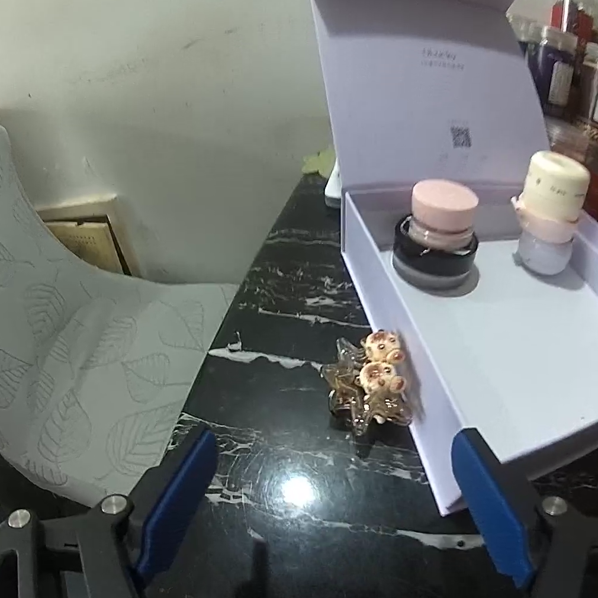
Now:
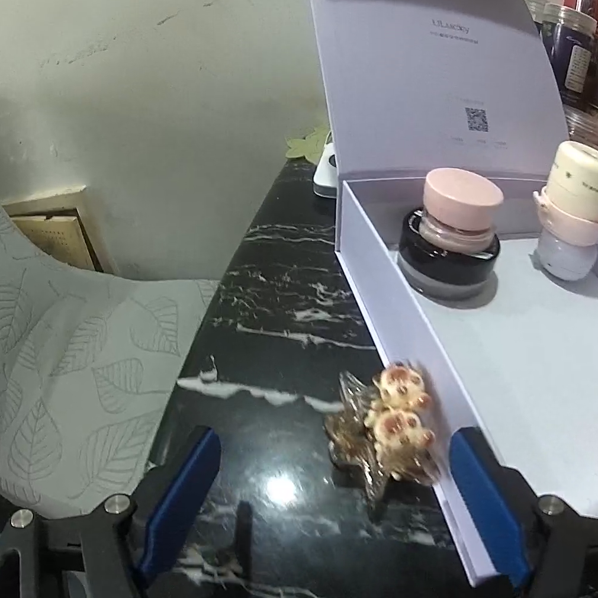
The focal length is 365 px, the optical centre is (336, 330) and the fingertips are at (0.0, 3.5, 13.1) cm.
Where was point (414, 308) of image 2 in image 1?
[398, 299]
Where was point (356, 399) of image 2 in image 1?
[349, 358]
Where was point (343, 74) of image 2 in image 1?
[345, 102]
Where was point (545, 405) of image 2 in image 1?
[514, 377]
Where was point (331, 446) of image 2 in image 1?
[329, 396]
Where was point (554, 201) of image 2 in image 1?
[528, 204]
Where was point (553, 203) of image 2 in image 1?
[527, 207]
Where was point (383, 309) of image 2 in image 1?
[376, 297]
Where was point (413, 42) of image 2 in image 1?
[406, 71]
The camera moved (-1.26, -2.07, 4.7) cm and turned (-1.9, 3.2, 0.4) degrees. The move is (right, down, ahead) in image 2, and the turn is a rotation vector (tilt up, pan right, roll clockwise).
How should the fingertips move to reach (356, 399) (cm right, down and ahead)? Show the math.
In image 1: (349, 358)
Lens distortion: small
Corrected for the turn = (349, 358) rotated by (1.9, -3.2, -0.4) degrees = (329, 346)
Shift in y = 346 - 399 = -53 px
Pixels from centre = 346 - 330 = 16 px
Depth = (focal length * move down - pixels from centre * move ahead) / shift = (365 * (-2.07) - 16 * 4.7) / (-53) = (-755.55 - 75.2) / (-53) = -830.75 / (-53) = 15.7 cm
Right of the camera = (x - centre x) * depth / focal length = (356 - 336) * 15.7 / 365 = 0.9 cm
Down from the camera = (y - centre y) * depth / focal length = (399 - 330) * 15.7 / 365 = 3.0 cm
Offset = (right, down, depth) - fingertips = (0.9, 3.0, 15.7) - (0.0, 3.5, 13.1) = (0.9, -0.5, 2.6) cm
Would the fingertips close on that exact spot? no
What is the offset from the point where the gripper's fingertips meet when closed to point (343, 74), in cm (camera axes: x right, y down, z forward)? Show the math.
In image 1: (345, 102)
Lens distortion: significant, but it mostly cancels in the depth
Corrected for the turn = (345, 102) rotated by (1.9, -3.2, -0.4) degrees = (323, 85)
Shift in x = 323 - 343 = -20 px
Pixels from centre = 323 - 336 = -13 px
Depth = (focal length * move right - pixels from centre * move ahead) / shift = (365 * (-1.26) - (-13) * 4.7) / (-20) = (-459.9 - (-61.1)) / (-20) = -398.8 / (-20) = 19.9 cm
Right of the camera ≈ 0.5 cm
Down from the camera ≈ -16.9 cm
Offset = (right, down, depth) - fingertips = (0.5, -16.9, 19.9) - (0.0, 3.5, 13.1) = (0.5, -20.4, 6.8) cm
Would the fingertips close on that exact spot? no
